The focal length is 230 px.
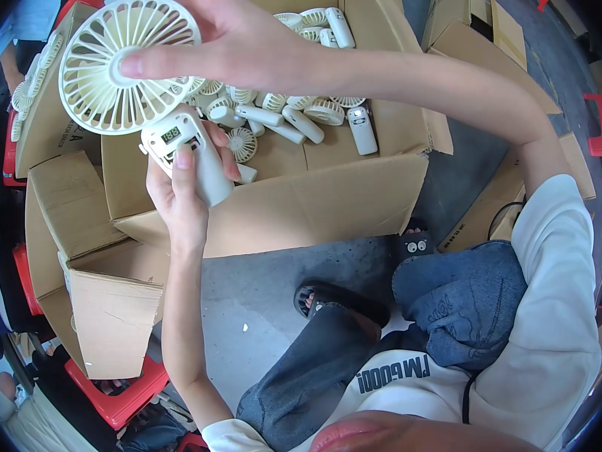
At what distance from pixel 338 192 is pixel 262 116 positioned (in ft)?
0.926

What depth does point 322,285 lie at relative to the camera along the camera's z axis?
61.2 centimetres

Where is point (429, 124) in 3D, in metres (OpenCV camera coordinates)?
(0.148, -0.117, 0.218)

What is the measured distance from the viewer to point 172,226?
0.186 m

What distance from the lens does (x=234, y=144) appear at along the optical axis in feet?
1.707

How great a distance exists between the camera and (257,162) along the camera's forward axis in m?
0.554

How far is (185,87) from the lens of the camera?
0.111m

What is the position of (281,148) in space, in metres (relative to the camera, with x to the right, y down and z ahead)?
(-0.048, -0.189, 0.541)

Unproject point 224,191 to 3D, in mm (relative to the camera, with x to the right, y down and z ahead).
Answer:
(-72, -33, 209)

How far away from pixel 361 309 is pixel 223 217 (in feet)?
1.510

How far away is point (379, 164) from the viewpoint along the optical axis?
23.7cm

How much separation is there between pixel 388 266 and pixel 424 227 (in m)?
0.139

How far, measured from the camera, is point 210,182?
188 millimetres

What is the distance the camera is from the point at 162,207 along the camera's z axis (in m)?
0.173

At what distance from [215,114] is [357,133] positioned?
0.311 metres

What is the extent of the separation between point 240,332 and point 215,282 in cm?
19.0

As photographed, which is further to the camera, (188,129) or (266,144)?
(266,144)

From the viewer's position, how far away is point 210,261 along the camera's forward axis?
65.1 cm

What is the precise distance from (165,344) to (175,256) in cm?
13.6
